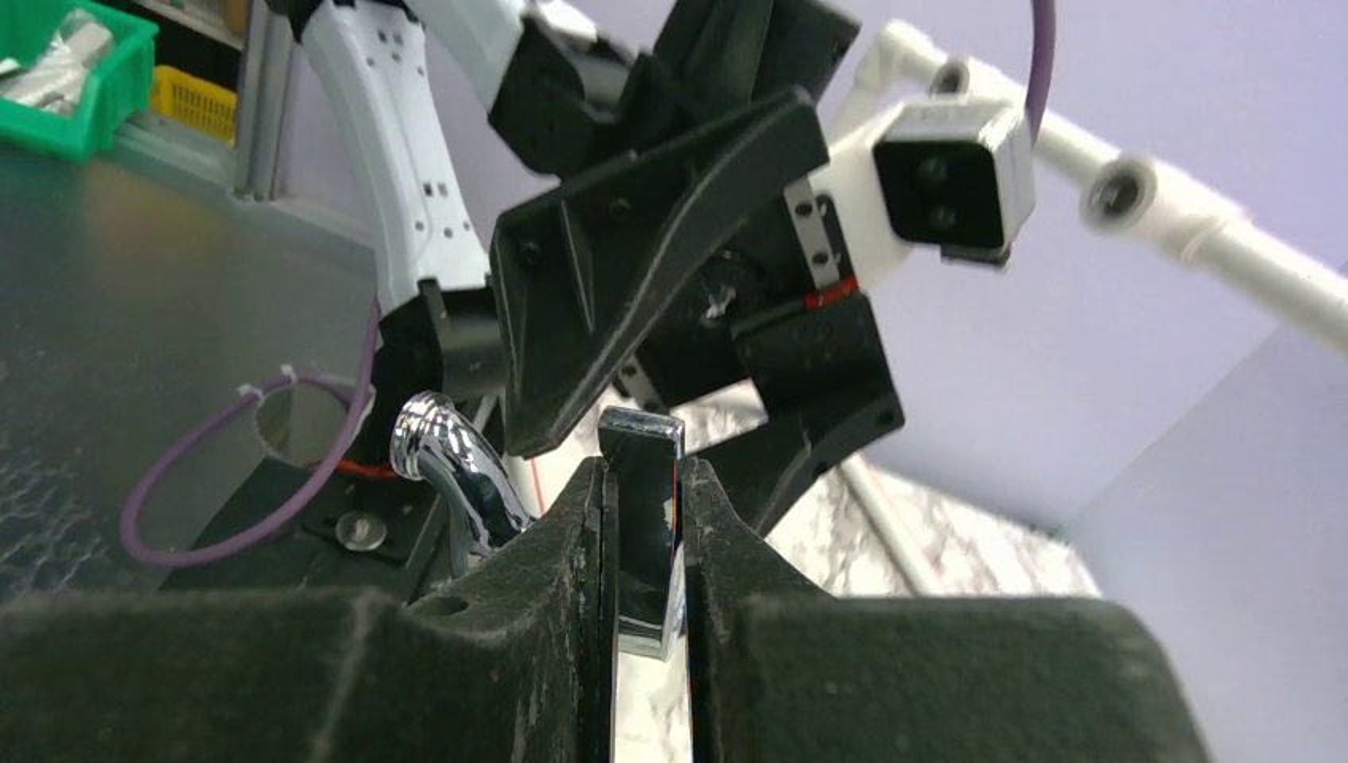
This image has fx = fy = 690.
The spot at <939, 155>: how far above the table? 36.4 cm.
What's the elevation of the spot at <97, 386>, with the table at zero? 0.0 cm.
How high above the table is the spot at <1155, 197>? 38.3 cm.
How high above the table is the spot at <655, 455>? 30.9 cm.
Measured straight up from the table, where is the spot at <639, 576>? 28.6 cm.
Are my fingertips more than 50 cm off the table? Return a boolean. False.
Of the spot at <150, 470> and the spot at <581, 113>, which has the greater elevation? The spot at <581, 113>.
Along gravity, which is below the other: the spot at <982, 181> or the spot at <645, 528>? The spot at <645, 528>.
